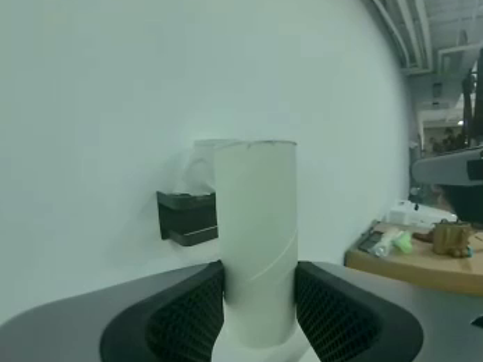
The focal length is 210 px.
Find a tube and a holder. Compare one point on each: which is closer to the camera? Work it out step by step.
Tube: at (259, 242), depth ≈ 8.8 cm
Holder: at (188, 217), depth ≈ 39.3 cm
Depths: 8.8 < 39.3
Closer to the camera: tube
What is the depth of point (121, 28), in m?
0.311
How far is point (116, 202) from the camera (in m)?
0.325
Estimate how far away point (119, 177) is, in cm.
32.8
